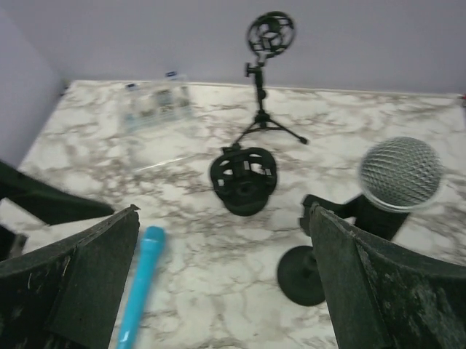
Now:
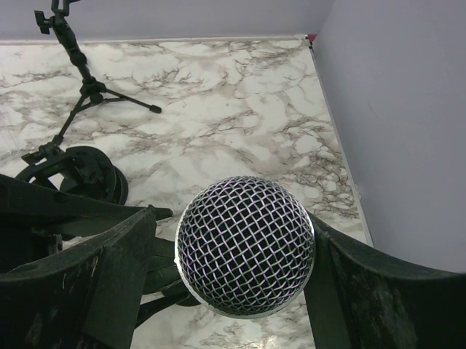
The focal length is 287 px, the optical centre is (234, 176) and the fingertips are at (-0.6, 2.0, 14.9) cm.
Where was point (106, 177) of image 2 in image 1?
[272, 173]
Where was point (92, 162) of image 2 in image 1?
[264, 158]
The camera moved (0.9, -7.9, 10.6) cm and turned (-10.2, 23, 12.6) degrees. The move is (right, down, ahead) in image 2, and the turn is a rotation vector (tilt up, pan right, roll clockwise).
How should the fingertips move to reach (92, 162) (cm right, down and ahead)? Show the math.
Same point in image 1: (264, 158)
Lens distortion: small
With the camera's turn undone = (264, 158) rotated by (10.2, -23, -12.6) degrees = (135, 110)
Shift in y = 110 - 162 = -52 px
Pixels from centre = 110 - 176 = -66 px
Depth = (focal length * move down - pixels from centre * move ahead) / shift = (287 * (-7.9) - (-66) * 10.6) / (-52) = (-2267.3 - (-699.6)) / (-52) = -1567.7 / (-52) = 30.1 cm
Right of the camera ≈ -15.1 cm
Down from the camera ≈ -1.4 cm
From the fingertips = (right, down, depth) - fingertips = (-15.1, -1.4, 30.1) - (-0.6, 2.0, 14.9) = (-14.5, -3.4, 15.2) cm
If I closed now, would that point be between the fingertips? no
